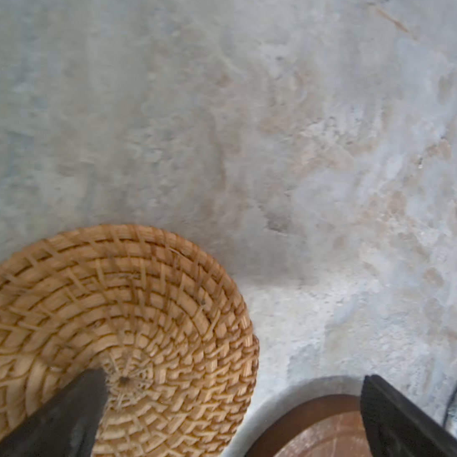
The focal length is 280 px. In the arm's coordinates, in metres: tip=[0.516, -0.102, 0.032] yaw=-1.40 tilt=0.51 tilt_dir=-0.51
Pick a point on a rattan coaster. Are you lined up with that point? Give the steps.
Rattan coaster: at (89, 325)
Going straight down, the gripper lands at: (217, 356)
Offset right in the picture ≈ -0.044 m
Offset up in the picture ≈ 0.019 m
Picture right, in the arm's axes = (cos(yaw), sin(yaw)) = (cos(-1.40), sin(-1.40)) = (0.170, -0.985)
Picture up, in the arm's axes = (-sin(yaw), cos(yaw)) = (0.985, 0.170)
Move = offset right * picture right + offset up * picture up = -0.044 * (0.170, -0.985) + 0.019 * (0.985, 0.170) = (0.011, 0.047) m
New position = tip + move = (0.516, -0.102) + (0.011, 0.047) = (0.527, -0.055) m
Distance to move = sqrt(0.011^2 + 0.047^2) = 0.048 m
Lined up (within 0.02 m)? 0.048 >= 0.02, so no
